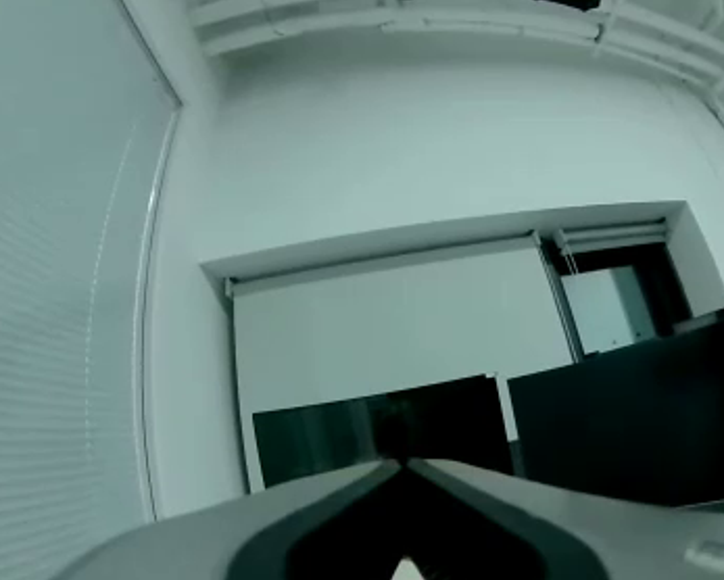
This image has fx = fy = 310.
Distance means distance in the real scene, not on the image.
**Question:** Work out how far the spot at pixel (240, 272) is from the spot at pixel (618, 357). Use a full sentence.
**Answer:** The Euclidean distance from the spot at pixel (240, 272) to the spot at pixel (618, 357) measures 1.22 meters.

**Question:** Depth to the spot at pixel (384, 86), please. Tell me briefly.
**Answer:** The depth of the spot at pixel (384, 86) is 1.40 meters.

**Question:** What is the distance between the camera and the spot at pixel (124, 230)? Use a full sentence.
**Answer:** The camera depth at the spot at pixel (124, 230) is 0.77 meters.

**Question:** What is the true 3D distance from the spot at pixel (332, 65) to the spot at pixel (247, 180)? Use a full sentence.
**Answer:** The distance of the spot at pixel (332, 65) from the spot at pixel (247, 180) is about 0.86 meters.

